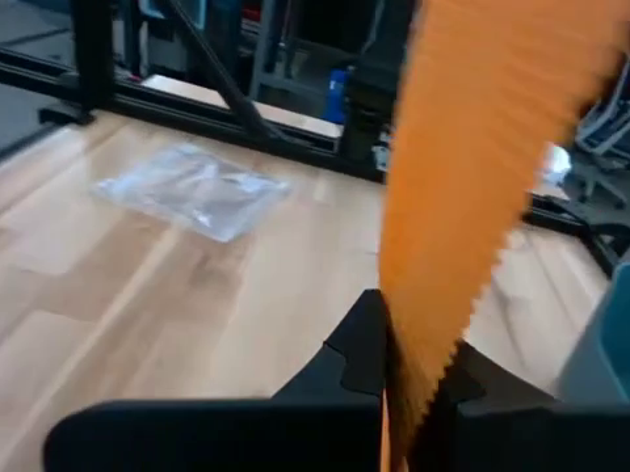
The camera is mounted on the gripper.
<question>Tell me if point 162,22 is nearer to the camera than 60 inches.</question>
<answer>no</answer>
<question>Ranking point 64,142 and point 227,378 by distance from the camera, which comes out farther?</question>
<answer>point 64,142</answer>
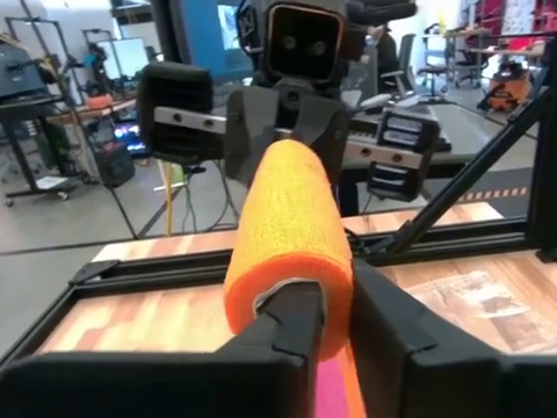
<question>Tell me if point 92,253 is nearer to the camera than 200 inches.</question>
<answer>yes</answer>
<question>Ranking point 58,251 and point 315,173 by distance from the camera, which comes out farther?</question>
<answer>point 58,251</answer>
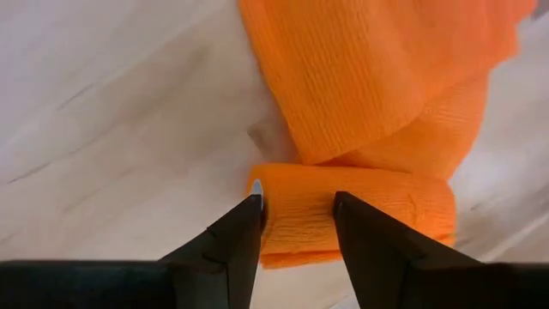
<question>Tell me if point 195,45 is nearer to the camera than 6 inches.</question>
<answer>yes</answer>
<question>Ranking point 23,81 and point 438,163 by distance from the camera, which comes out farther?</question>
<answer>point 438,163</answer>
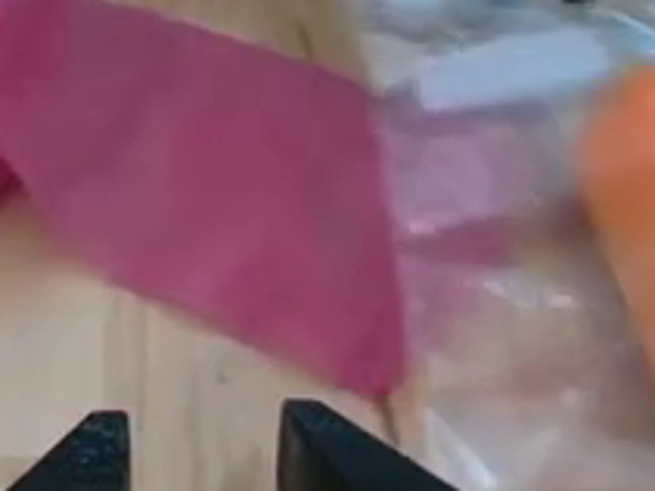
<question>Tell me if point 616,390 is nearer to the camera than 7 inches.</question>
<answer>no</answer>
